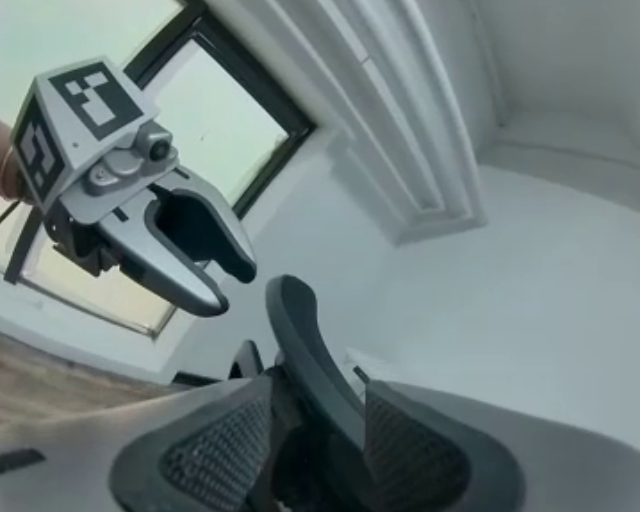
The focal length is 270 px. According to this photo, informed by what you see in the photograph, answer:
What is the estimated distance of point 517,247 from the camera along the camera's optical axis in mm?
1526

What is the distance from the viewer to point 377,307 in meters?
1.940

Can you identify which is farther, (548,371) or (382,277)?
(382,277)

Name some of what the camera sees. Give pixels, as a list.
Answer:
- backrest (309, 350)

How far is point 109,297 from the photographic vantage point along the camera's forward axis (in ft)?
4.412

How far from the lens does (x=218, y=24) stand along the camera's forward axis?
41.61 inches

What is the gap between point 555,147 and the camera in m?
1.684

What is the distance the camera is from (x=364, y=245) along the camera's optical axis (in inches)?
76.23

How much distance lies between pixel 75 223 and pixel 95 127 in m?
0.062

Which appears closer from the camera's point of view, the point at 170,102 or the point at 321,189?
the point at 170,102

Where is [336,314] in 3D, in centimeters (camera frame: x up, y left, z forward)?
(-44.7, -12.2, 201.3)

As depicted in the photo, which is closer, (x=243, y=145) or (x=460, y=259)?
(x=243, y=145)

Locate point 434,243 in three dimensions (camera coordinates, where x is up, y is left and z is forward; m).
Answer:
(0.092, -0.850, 1.916)

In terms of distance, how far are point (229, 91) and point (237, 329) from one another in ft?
4.586

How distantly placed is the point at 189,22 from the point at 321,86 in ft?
2.448

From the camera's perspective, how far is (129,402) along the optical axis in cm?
110.9

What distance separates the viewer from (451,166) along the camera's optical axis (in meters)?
1.489

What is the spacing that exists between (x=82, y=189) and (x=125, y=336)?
5.565ft
